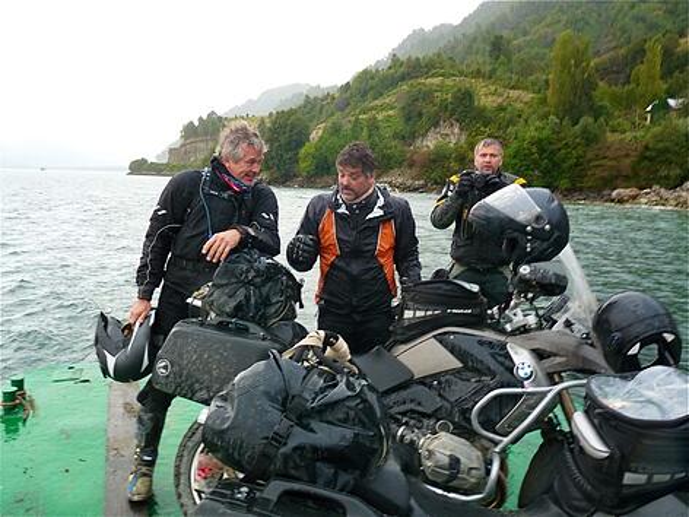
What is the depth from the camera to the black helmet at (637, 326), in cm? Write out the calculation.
Edge pixels: (592, 332), (679, 332)
Actual span across the view ~ 30.2 cm
Apparent span = 679 - 592 = 87 px
Focal length ~ 620 px
Depth = focal length * actual span / apparent span = 620 * 30.2 / 87 = 215.2 cm
